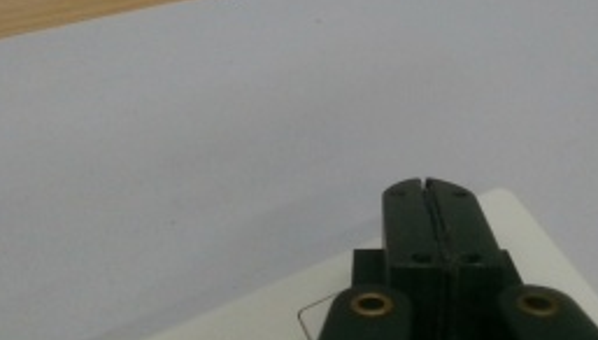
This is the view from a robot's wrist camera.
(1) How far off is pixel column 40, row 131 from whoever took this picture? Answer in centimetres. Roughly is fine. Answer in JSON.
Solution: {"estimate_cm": 18}
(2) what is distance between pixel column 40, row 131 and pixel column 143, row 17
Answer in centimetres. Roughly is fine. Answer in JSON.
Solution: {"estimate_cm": 6}
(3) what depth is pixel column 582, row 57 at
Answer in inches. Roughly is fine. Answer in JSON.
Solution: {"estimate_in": 8}
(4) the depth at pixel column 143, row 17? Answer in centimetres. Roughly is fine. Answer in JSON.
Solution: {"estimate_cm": 21}
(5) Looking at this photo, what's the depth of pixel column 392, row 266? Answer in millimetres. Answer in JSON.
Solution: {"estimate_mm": 77}
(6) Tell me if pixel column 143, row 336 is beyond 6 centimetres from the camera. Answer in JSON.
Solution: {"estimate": true}
